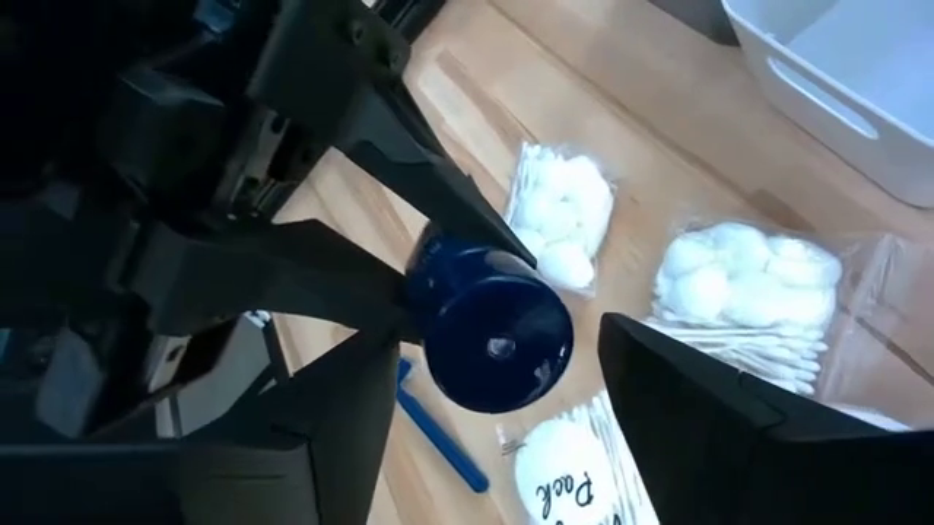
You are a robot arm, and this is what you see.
Where does the white bin at column 838, row 51 sit laterally compared with the fingertips?
=> right 189 millimeters
Moving forward 100 millimeters along where it's aimed, does the hand stay short of the white bin at column 838, row 51? Return a boolean.
=> true
